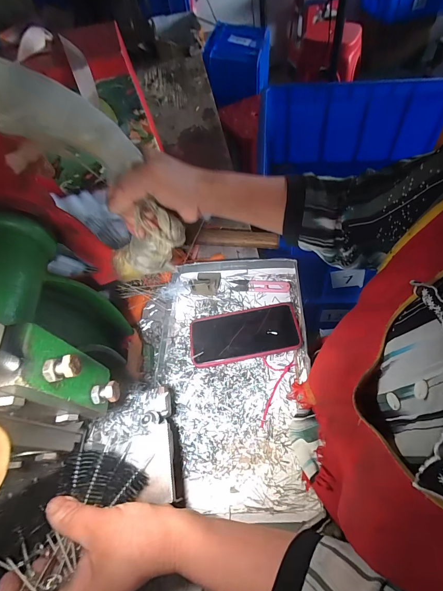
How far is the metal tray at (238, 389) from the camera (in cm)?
41.8
